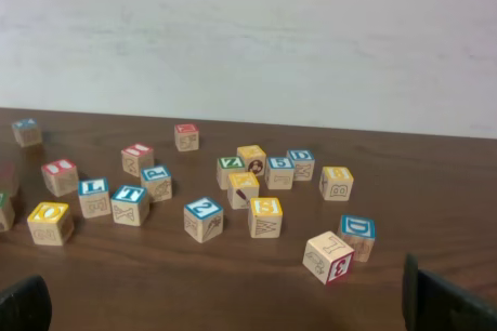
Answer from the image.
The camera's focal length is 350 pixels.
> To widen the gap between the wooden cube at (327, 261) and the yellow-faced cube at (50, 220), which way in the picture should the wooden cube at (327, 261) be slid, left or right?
right
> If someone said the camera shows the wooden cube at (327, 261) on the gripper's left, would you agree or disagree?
disagree
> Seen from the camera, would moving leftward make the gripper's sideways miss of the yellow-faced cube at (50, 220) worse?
no
